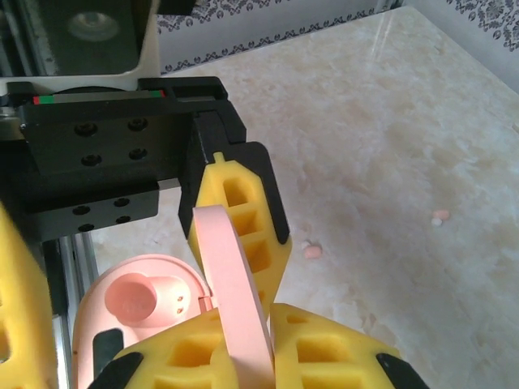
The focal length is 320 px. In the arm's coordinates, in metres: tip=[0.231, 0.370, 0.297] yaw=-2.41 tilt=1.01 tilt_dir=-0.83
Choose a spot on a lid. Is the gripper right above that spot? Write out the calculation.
Lid: at (231, 283)
Going straight down, the gripper lands at: (262, 318)
Offset right in the image ≈ -0.006 m
Offset up in the image ≈ 0.000 m
Image right, in the arm's axes = (cos(yaw), sin(yaw)) = (cos(-2.41), sin(-2.41)) = (-0.744, -0.668)
Image up, in the arm's axes = (-sin(yaw), cos(yaw)) = (0.668, -0.744)
Move = offset right * image right + offset up * image up = -0.006 * (-0.744, -0.668) + 0.000 * (0.668, -0.744) = (0.004, 0.004) m
Target = tip + move = (0.231, 0.370) + (0.004, 0.004) = (0.235, 0.374) m
Length of the move = sqrt(0.004^2 + 0.004^2) = 0.006 m
Lined up (within 0.02 m)? 0.006 < 0.02, so yes
